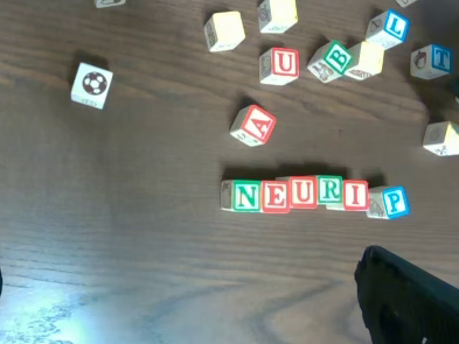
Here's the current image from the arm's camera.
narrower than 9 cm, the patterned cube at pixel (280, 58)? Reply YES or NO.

YES

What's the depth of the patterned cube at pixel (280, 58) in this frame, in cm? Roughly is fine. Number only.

39

